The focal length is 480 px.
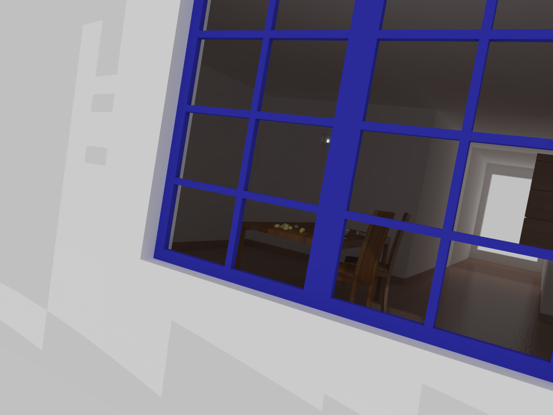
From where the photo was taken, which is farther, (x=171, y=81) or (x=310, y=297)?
(x=171, y=81)

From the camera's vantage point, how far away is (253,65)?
19.2 feet

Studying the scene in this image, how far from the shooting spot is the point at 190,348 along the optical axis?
2.03 metres

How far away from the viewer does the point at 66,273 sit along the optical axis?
243 cm

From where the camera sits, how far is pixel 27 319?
2575mm

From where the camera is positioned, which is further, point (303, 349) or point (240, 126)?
point (240, 126)

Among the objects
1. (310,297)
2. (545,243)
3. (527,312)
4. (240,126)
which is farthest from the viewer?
(240,126)

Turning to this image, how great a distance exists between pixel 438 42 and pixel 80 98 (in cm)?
287

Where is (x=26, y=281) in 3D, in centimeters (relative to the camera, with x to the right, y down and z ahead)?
(-135, 40, 259)

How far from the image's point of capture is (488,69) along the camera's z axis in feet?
14.5

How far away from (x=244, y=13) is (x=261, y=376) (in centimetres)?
315

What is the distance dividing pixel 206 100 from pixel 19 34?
12.8 feet

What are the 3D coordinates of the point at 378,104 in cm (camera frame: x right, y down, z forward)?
(150, -150, 700)

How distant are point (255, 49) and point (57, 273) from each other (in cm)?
346

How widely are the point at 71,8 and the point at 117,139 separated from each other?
80 centimetres

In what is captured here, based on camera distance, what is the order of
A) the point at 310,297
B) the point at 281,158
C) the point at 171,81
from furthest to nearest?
1. the point at 281,158
2. the point at 171,81
3. the point at 310,297

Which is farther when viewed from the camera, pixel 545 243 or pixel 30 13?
pixel 545 243

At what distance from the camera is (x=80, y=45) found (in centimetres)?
244

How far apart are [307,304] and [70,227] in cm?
132

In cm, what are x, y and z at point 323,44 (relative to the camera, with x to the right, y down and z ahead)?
(45, -154, 452)

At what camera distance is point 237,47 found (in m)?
5.18

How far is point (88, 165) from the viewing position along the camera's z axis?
238 cm

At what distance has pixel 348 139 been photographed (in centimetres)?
180
